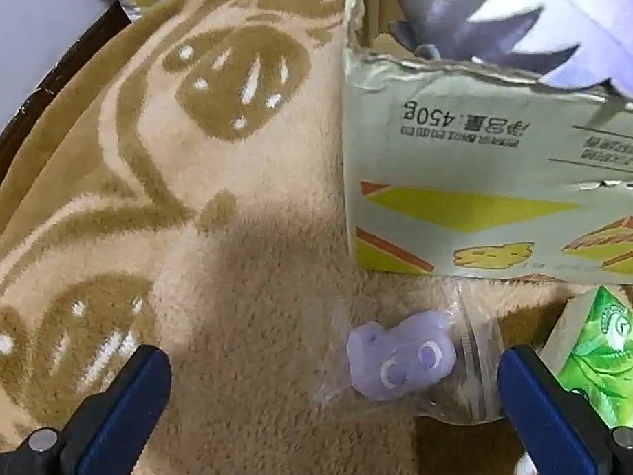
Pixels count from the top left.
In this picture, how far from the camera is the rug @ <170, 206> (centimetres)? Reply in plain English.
Somewhere near 21 centimetres.

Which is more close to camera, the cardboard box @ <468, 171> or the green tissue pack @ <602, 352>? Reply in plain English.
The cardboard box, I think.

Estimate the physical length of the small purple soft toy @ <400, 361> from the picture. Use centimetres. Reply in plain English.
About 4 centimetres.

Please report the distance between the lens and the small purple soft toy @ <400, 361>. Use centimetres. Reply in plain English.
Roughly 14 centimetres.

